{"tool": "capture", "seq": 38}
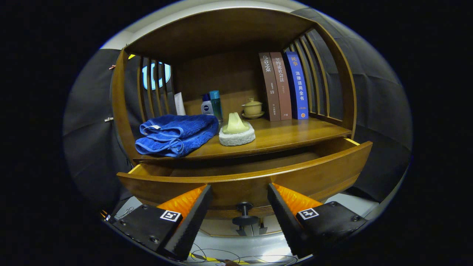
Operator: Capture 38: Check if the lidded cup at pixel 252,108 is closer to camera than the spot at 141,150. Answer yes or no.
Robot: no
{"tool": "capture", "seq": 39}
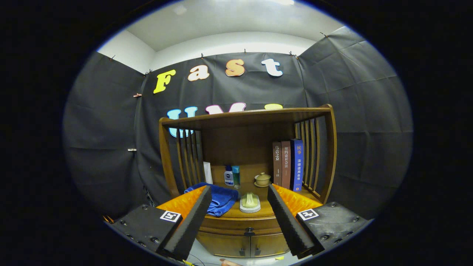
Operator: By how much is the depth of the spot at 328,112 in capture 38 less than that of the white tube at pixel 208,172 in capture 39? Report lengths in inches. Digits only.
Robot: 12.6
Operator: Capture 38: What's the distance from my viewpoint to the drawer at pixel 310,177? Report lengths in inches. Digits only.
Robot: 5.0
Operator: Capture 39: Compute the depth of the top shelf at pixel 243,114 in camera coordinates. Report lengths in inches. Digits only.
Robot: 12.4
